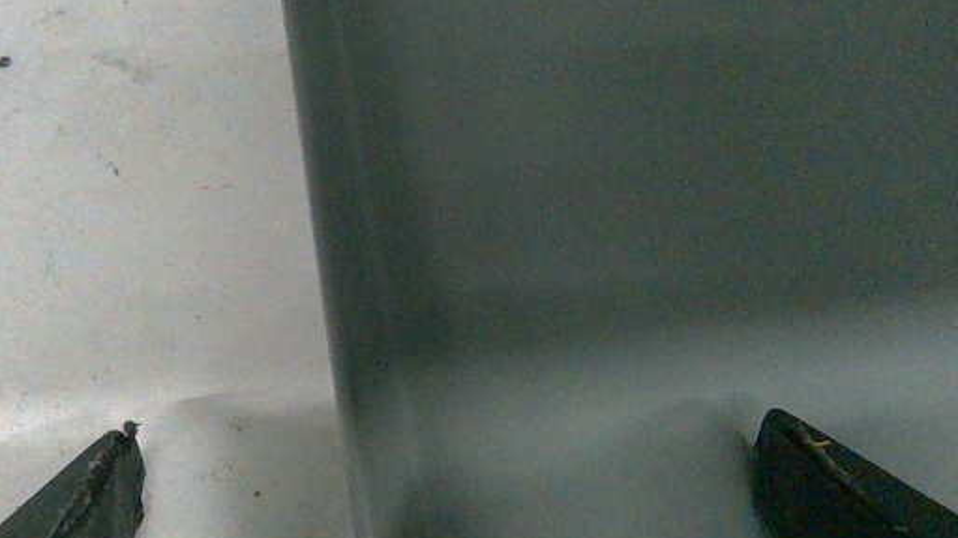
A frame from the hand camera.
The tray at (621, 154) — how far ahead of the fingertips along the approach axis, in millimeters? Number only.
43
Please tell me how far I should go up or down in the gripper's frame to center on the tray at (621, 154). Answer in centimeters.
2.5 up
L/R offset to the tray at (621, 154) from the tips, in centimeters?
3.3 right
